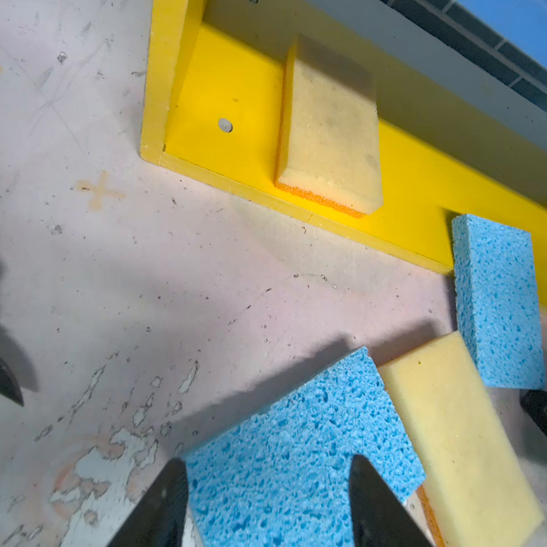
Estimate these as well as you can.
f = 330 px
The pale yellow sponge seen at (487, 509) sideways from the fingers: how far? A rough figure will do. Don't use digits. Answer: five inches to the right
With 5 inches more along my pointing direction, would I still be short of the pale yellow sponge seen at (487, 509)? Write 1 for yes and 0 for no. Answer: 0
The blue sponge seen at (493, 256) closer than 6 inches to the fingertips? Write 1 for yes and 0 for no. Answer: 0
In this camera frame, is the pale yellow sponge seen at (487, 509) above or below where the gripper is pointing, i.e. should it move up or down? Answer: down
